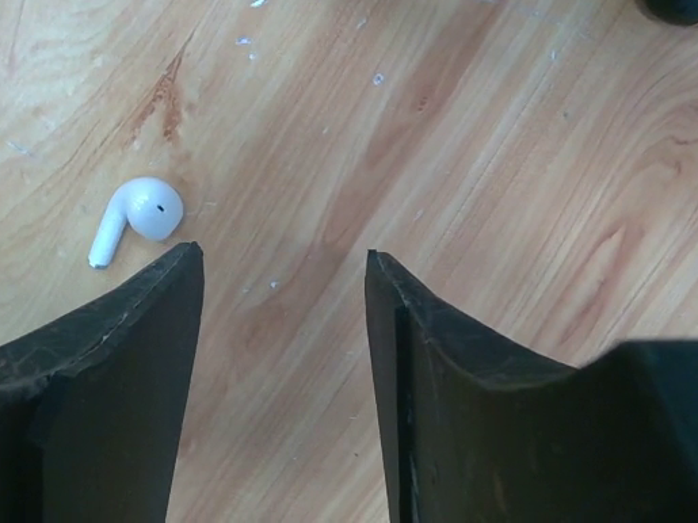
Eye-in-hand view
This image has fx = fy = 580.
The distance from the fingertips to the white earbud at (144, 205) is 39 mm.
